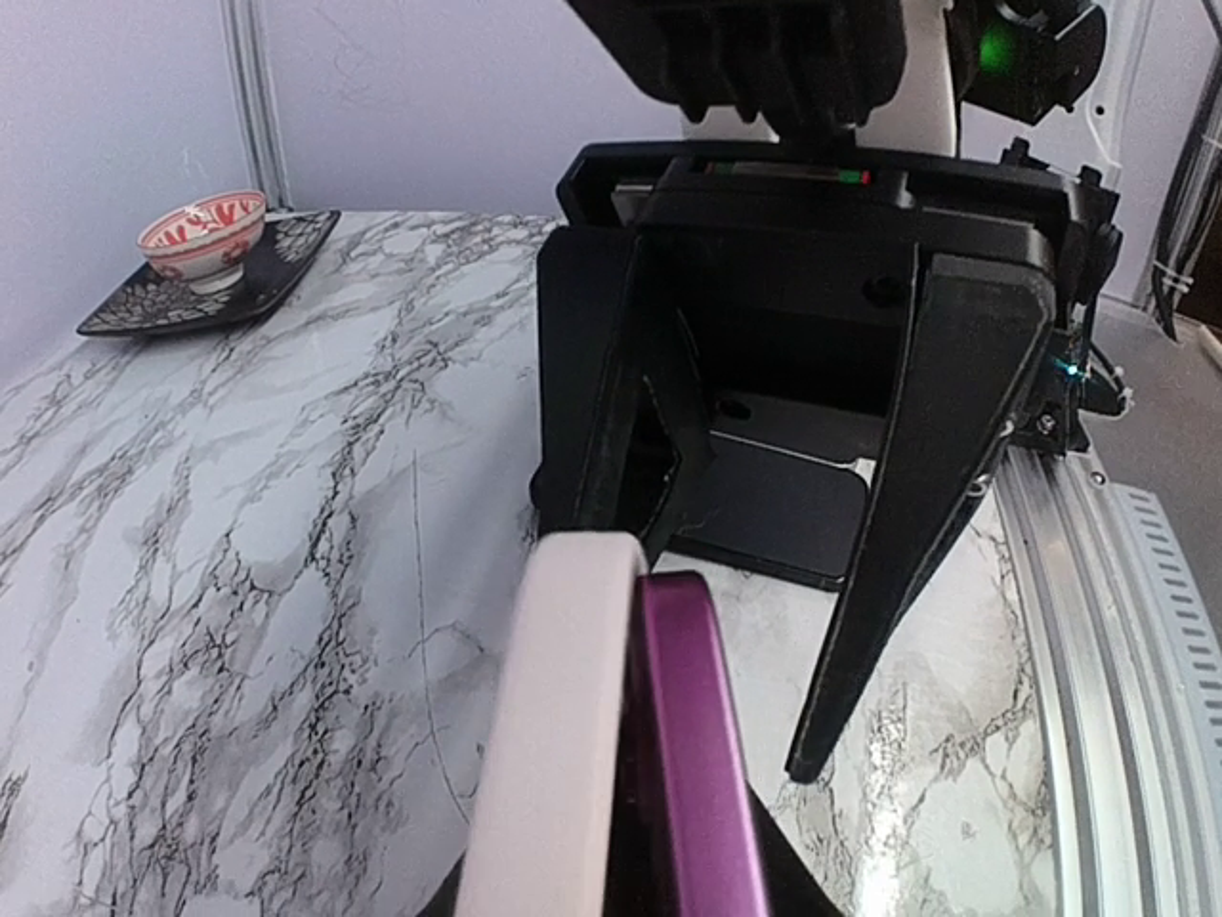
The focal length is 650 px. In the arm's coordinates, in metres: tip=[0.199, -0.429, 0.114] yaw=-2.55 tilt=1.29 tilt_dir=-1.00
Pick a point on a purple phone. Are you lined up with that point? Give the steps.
Purple phone: at (690, 768)
Going straight down, the gripper lands at: (629, 806)
Gap right in the image ≈ 0.005 m
Gap up in the image ≈ -0.008 m, after correcting for the viewing angle (in raw pixels, the point is above the landing spot)
Image right, in the arm's axes = (cos(yaw), sin(yaw)) = (cos(-2.55), sin(-2.55)) = (-0.830, -0.558)
Image up, in the arm's axes = (-sin(yaw), cos(yaw)) = (0.558, -0.830)
Move = gap right × image right + gap up × image up = 0.005 × (-0.830, -0.558) + (-0.008) × (0.558, -0.830) = (-0.009, 0.004) m
Target = tip + move = (0.199, -0.429) + (-0.009, 0.004) = (0.190, -0.425) m
Length of the move = √((-0.009)² + 0.004²) = 0.010 m
Lined up (within 0.02 m)? 0.010 < 0.02, so yes
